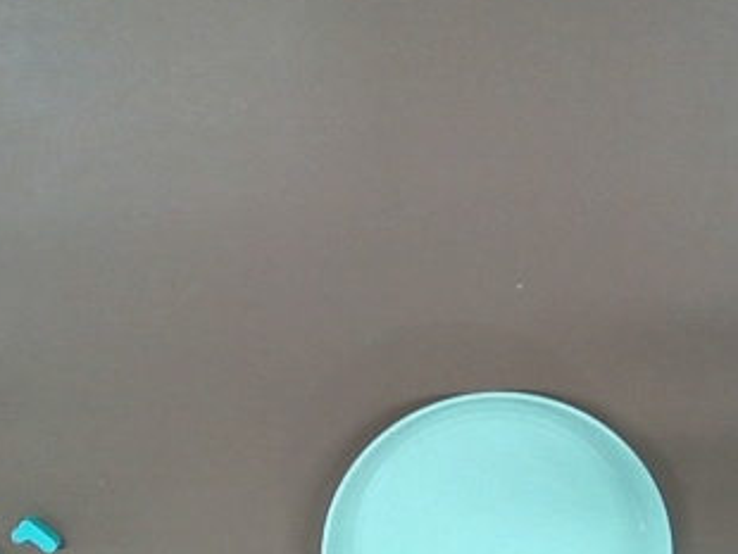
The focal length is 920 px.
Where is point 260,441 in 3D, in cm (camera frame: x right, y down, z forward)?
(-6.2, 9.6, 53.8)

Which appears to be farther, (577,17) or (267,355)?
(267,355)

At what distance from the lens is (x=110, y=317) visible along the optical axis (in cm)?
53.4

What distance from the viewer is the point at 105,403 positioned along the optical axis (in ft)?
1.78

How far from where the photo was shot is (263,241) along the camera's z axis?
52.3cm

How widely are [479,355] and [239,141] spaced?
0.589 feet

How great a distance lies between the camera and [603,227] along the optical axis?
1.664ft

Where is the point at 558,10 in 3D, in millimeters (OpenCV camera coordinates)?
(102, -143, 495)

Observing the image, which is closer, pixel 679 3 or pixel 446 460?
pixel 679 3

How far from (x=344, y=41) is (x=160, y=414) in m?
0.24

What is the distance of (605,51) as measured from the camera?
0.49m

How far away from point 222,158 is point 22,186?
0.375 ft

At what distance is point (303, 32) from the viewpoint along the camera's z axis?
19.93 inches

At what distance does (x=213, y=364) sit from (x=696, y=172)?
0.959 feet

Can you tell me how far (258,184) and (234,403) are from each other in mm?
127

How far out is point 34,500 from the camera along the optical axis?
0.55 metres

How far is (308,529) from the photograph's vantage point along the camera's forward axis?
0.54 meters

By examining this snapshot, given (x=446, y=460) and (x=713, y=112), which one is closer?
(x=713, y=112)

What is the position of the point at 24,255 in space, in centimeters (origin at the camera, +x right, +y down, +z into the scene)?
(-19.4, -1.2, 53.4)

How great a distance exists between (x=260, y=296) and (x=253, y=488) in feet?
0.38

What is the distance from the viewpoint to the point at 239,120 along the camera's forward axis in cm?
51.5
